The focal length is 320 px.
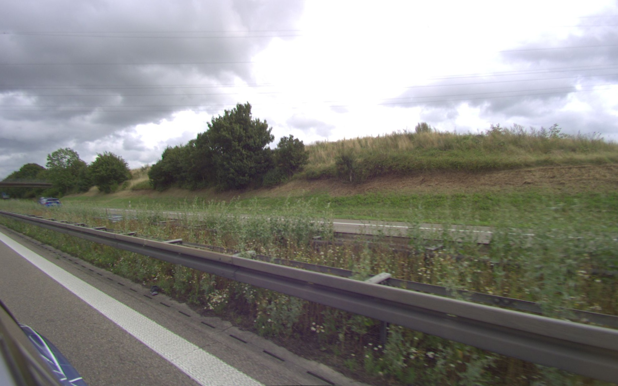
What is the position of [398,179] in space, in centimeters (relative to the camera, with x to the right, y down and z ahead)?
(667, -84, 2269)

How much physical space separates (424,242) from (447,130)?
2603 centimetres

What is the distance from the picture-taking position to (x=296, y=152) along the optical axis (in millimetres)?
30375

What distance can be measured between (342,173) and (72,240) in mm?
19463

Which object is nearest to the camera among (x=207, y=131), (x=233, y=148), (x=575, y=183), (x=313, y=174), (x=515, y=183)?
(x=575, y=183)

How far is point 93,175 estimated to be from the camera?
61683 millimetres

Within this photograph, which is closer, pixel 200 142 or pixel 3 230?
pixel 3 230

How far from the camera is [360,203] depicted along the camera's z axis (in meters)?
21.9

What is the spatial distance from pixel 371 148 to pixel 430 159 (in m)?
9.42

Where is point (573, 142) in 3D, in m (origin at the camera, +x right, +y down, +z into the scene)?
(16.81, -3.00, 20.03)

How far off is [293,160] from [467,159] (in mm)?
14981

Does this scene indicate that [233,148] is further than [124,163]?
No

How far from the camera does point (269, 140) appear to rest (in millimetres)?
34236

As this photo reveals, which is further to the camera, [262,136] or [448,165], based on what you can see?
[262,136]

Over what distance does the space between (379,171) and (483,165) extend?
693 centimetres

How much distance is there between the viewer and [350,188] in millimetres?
24446

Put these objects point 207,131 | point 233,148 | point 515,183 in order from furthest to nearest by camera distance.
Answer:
point 207,131
point 233,148
point 515,183

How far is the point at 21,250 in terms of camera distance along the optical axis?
9224 millimetres

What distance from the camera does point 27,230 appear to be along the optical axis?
13307 mm

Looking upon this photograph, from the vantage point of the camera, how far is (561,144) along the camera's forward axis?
1976 cm

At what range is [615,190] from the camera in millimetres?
14183

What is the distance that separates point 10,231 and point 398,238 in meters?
18.7

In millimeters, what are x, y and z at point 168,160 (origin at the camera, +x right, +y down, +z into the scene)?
(-17972, -3989, 42628)
